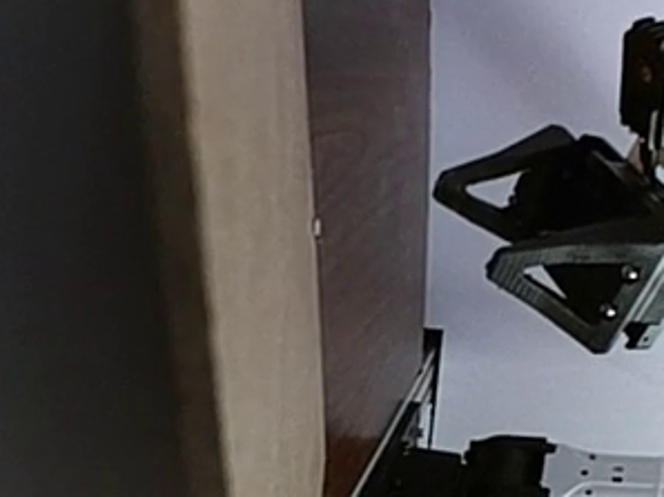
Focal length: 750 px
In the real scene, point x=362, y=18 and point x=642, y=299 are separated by 27cm, point to point.
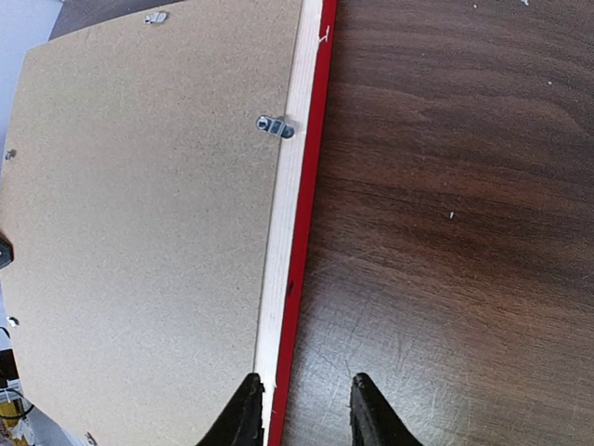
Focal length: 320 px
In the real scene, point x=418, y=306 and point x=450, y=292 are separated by 2cm, point to point.
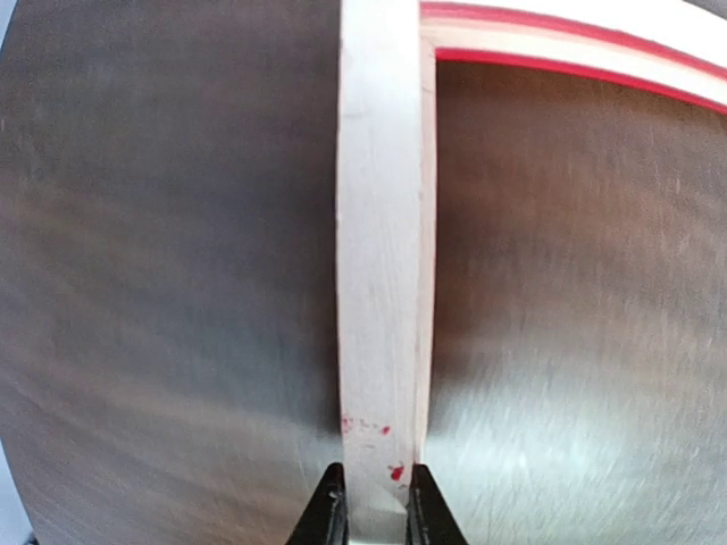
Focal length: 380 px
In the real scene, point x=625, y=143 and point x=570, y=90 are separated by 2cm, point to point.
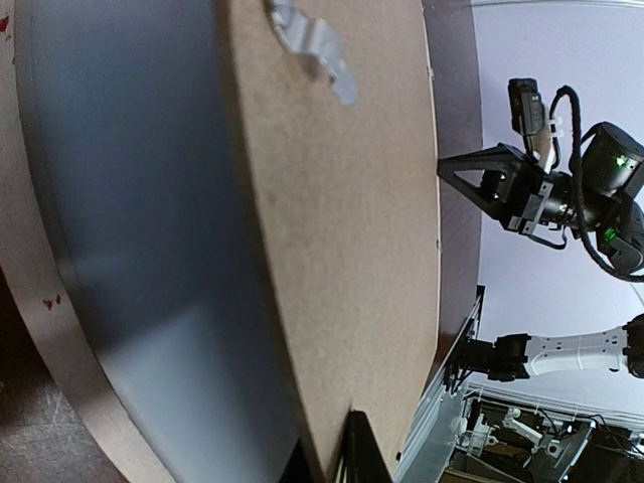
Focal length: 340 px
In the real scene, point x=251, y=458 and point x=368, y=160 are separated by 16cm, point to point.
